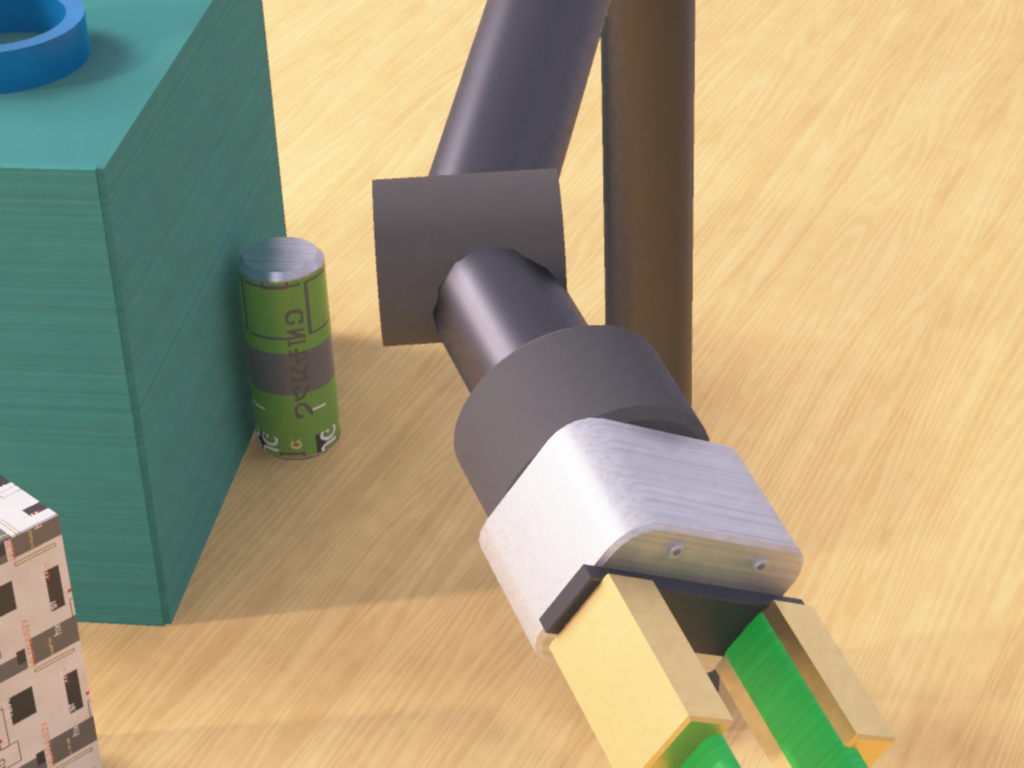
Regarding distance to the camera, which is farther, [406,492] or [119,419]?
[406,492]

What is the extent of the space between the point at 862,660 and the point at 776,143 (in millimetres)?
643

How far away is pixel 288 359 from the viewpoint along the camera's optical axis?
54.44 inches

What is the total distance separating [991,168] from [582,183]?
0.310 metres

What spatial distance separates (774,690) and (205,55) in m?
0.765

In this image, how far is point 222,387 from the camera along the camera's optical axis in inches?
54.21

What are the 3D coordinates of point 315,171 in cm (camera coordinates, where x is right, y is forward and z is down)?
(-15.3, 177.3, -16.5)

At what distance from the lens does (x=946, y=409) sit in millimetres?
1446

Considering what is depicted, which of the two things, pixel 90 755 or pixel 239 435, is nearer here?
pixel 90 755

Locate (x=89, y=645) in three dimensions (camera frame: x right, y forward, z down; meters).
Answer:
(-0.236, 1.274, 0.146)

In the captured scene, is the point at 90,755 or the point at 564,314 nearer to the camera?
the point at 564,314

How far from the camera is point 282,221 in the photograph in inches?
59.44

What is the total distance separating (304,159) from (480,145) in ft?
3.484

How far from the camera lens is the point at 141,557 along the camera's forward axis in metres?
1.262

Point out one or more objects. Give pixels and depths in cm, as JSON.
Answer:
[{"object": "can", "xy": [289, 347], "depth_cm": 137.9}]

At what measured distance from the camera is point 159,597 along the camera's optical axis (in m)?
1.275

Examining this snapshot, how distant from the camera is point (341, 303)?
1.594m

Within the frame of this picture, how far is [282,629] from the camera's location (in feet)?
4.198
